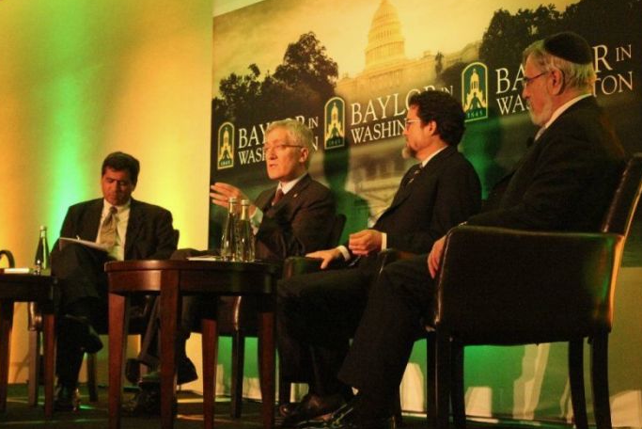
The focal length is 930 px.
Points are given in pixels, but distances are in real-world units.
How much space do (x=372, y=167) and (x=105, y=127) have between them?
2.69 metres

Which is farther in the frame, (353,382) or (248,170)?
(248,170)

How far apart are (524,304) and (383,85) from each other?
2.19 m

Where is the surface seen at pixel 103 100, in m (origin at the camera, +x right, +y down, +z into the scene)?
(-1.56, -0.82, 6.67)

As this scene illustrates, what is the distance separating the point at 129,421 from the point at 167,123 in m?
2.77

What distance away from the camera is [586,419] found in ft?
9.58

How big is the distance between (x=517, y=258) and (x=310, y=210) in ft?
5.63

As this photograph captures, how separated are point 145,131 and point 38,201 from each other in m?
1.40

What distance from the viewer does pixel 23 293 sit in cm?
389

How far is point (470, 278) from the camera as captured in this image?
2701 millimetres

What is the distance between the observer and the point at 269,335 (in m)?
3.11

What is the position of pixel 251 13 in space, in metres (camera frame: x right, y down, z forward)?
(-0.41, -1.19, 5.50)

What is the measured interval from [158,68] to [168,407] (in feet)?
12.5

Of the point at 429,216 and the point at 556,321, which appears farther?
the point at 429,216

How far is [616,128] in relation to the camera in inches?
146

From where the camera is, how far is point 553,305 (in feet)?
9.03

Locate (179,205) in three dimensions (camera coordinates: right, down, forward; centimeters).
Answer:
(-90, -6, 591)

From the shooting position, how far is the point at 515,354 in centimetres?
405

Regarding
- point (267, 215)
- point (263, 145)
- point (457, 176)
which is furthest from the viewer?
point (263, 145)

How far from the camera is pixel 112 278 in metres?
3.01

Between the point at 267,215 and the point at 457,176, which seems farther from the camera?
the point at 267,215

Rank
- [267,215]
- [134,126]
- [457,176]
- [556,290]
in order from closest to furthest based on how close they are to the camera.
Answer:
[556,290] → [457,176] → [267,215] → [134,126]

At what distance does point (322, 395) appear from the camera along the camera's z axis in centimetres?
361
